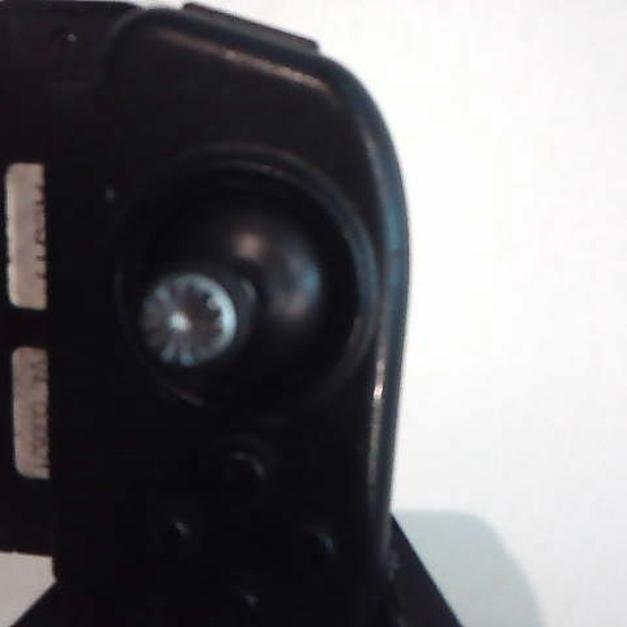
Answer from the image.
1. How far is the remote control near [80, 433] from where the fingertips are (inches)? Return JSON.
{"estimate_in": 1.4}
